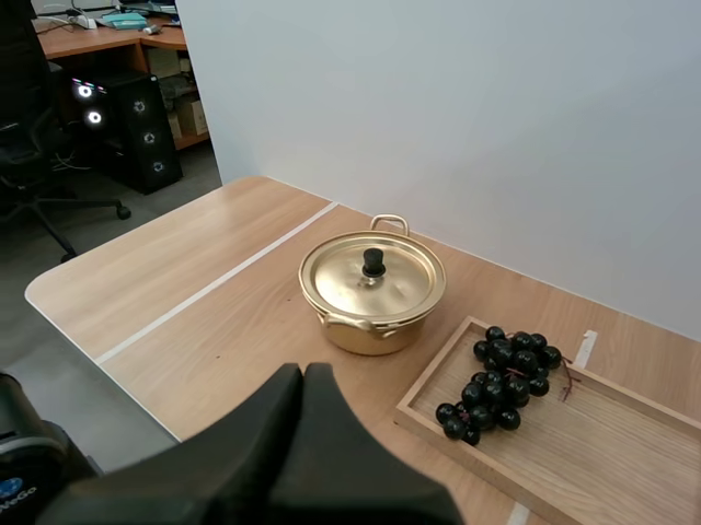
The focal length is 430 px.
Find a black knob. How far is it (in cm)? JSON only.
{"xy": [374, 268], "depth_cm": 48.3}
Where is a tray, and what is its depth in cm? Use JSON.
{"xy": [599, 456], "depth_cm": 38.9}
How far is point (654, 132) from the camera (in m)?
0.428
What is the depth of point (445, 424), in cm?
37.8
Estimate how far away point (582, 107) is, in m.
0.454
